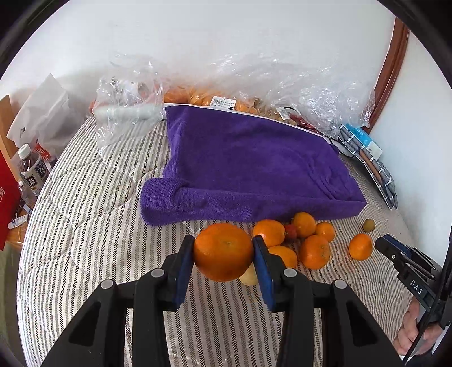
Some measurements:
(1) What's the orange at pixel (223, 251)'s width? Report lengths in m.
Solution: Around 0.038 m, I'd say.
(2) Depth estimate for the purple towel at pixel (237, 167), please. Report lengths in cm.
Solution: About 26.0 cm.
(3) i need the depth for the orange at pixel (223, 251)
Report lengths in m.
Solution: About 0.099 m from the camera.
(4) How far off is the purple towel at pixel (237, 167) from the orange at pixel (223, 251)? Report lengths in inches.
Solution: Straight line: 7.0 in.
